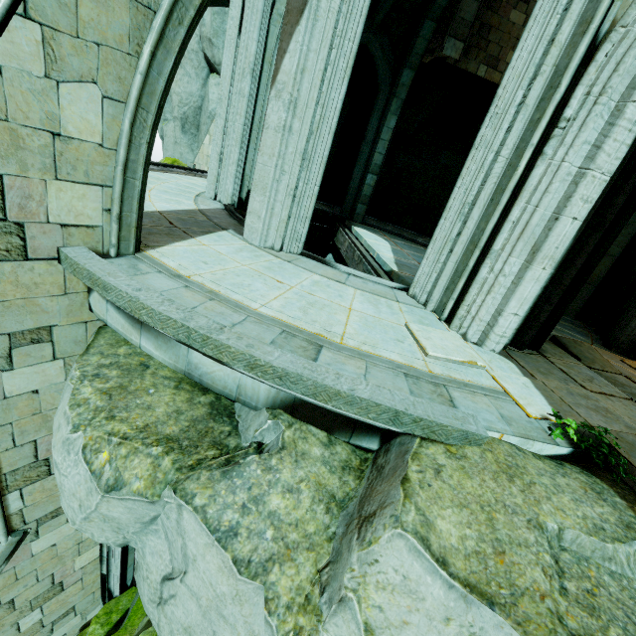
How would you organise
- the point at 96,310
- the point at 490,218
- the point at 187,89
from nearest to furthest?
the point at 96,310 < the point at 490,218 < the point at 187,89

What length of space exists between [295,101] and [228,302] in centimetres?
346

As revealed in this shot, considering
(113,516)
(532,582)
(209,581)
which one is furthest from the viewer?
(113,516)

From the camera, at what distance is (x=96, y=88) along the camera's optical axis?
2973mm

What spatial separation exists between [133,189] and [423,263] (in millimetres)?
4389

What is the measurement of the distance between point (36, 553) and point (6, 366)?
146 inches

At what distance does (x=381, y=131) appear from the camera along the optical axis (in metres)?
12.1

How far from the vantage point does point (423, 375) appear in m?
3.35

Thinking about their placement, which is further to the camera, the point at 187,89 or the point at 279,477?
the point at 187,89

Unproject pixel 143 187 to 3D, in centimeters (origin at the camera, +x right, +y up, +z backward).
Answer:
(-203, 152, -370)

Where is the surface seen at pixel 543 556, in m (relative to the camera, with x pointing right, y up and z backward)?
(1.36, -1.44, -1.92)

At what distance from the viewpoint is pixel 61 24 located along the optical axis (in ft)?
8.61

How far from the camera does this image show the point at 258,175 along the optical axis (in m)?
5.44

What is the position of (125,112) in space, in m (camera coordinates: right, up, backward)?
(-1.93, 2.06, -3.19)

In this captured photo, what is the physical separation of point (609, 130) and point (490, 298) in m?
2.11

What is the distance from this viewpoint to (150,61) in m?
3.09

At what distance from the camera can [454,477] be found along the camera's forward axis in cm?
236

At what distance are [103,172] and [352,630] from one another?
4377 millimetres

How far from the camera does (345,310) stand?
14.1 ft

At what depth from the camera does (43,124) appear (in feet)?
9.26

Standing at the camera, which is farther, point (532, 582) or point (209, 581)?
point (209, 581)

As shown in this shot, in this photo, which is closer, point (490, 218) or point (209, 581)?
point (209, 581)

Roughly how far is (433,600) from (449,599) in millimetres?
85
